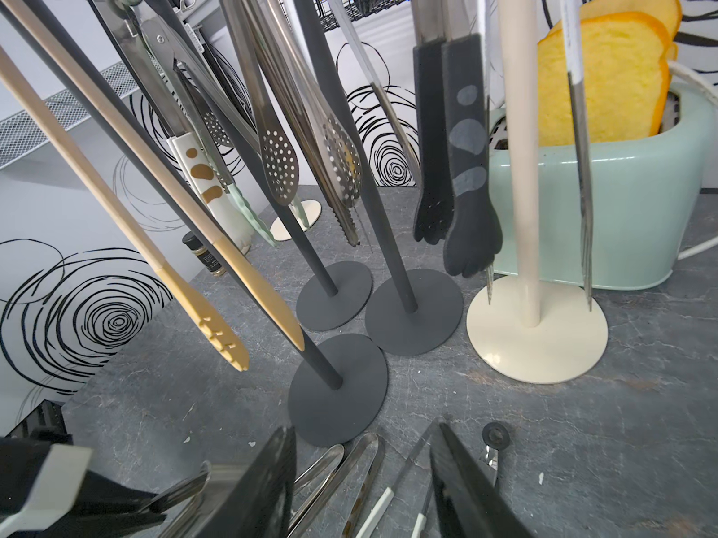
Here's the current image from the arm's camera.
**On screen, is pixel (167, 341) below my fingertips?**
nope

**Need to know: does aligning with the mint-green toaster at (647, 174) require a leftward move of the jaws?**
nope

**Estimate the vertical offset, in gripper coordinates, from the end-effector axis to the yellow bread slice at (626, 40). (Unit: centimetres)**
up 13.1

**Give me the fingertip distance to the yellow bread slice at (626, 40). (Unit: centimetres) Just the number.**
32.7

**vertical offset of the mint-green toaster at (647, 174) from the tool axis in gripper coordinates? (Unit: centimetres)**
up 4.3

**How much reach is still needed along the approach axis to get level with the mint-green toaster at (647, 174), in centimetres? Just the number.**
18.7

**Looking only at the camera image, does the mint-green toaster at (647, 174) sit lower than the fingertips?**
nope

